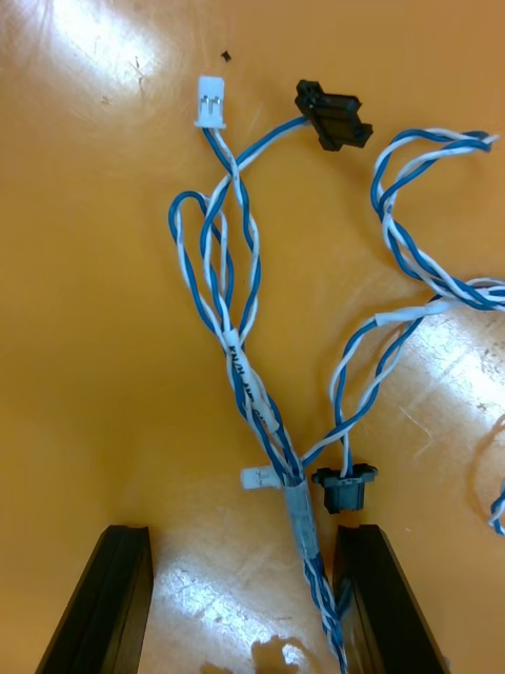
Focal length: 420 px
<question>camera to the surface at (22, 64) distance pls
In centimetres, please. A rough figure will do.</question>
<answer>8 cm</answer>
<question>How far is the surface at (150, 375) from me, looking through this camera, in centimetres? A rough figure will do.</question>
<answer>9 cm</answer>
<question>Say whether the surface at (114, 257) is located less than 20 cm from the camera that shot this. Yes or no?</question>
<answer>yes</answer>
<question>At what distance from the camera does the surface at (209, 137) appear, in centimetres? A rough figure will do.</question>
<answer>8 cm</answer>
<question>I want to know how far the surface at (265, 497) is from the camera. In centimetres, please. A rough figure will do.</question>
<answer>10 cm</answer>
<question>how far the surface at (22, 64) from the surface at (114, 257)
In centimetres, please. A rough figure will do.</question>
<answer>4 cm</answer>
